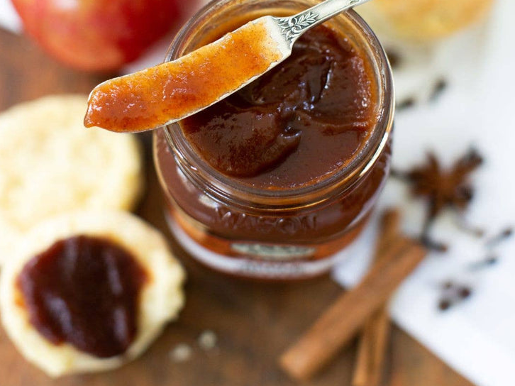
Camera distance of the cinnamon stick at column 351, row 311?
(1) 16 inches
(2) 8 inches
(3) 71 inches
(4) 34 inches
(1) 16 inches
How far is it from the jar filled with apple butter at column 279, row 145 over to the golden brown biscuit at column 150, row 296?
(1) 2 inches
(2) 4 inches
(2) 4 inches
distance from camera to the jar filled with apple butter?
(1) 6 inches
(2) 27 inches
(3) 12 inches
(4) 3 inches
(3) 12 inches
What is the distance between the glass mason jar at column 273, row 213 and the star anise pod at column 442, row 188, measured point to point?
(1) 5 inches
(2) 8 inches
(1) 5 inches
